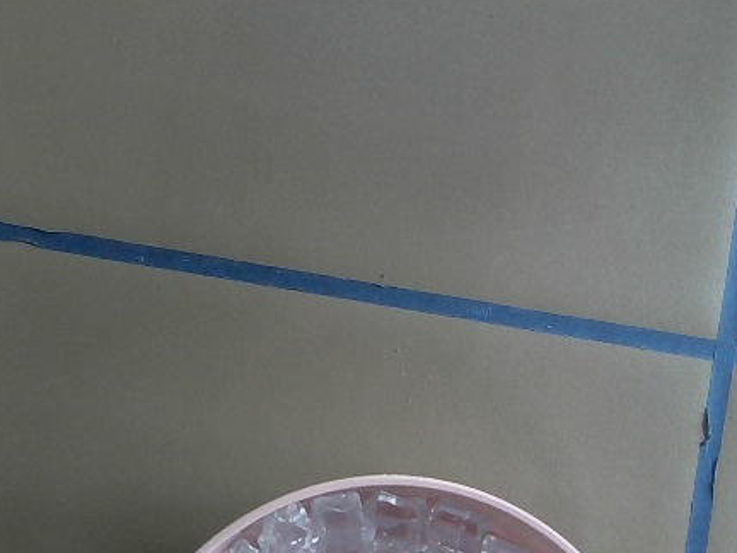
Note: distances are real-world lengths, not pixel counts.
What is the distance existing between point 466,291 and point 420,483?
128 mm

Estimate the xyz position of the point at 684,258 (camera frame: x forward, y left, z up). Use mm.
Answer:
(398, -156, 9)

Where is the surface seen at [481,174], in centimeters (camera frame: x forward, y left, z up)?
(39.4, -5.6, 5.0)

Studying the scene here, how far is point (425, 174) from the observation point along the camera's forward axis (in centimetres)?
39.2

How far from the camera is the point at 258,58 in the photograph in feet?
1.282

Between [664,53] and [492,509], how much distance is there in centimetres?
24.7

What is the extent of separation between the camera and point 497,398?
1.269ft

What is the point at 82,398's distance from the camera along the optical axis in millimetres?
373

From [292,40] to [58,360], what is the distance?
0.194 meters

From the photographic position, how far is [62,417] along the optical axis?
37.2 centimetres

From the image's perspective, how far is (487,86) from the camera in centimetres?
39.7

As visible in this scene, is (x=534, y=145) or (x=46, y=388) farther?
(x=534, y=145)

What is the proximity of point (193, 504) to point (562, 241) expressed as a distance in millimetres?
221

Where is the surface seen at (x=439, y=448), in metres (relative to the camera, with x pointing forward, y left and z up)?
(0.383, -0.034, -0.083)

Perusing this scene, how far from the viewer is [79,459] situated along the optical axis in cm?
37.1

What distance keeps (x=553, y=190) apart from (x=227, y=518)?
0.740ft

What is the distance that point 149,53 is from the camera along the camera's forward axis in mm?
387

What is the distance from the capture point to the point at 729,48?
0.407 meters

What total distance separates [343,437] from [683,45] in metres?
0.258

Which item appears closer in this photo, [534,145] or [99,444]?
[99,444]

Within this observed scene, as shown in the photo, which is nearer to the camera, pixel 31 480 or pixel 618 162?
pixel 31 480
